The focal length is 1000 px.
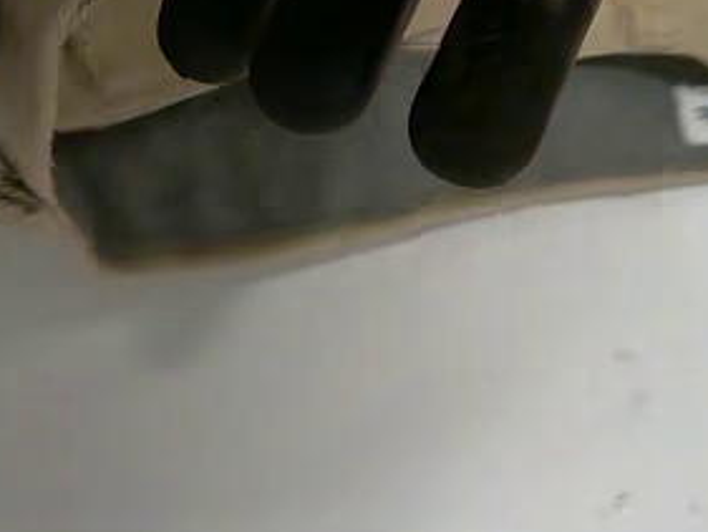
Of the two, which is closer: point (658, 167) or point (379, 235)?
point (379, 235)

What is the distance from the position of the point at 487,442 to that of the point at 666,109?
0.113 m

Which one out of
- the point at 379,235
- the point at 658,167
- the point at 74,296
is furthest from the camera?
the point at 658,167

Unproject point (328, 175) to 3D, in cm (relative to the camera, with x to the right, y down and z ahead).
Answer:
(-0.6, -2.0, 22.4)

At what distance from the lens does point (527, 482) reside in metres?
0.239

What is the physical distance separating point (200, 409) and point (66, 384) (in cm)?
2.8

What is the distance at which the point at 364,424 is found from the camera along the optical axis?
219 mm

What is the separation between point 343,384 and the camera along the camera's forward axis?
0.715 ft

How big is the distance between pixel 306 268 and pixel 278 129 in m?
0.031

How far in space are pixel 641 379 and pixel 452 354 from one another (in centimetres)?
5.7

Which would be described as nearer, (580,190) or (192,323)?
(192,323)

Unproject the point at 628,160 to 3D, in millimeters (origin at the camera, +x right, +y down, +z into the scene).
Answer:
(71, -29, 277)

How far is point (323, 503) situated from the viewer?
210 mm

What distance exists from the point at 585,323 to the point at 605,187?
0.037m

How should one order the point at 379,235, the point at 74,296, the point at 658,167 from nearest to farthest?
the point at 74,296 → the point at 379,235 → the point at 658,167

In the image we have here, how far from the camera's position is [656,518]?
0.847ft

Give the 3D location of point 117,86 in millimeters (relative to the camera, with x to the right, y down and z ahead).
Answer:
(-47, -36, 194)

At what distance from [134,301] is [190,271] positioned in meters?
0.014

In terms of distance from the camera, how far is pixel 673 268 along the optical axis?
278 millimetres

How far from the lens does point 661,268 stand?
276mm

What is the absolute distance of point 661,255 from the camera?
0.276 meters

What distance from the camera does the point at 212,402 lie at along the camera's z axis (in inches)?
7.90
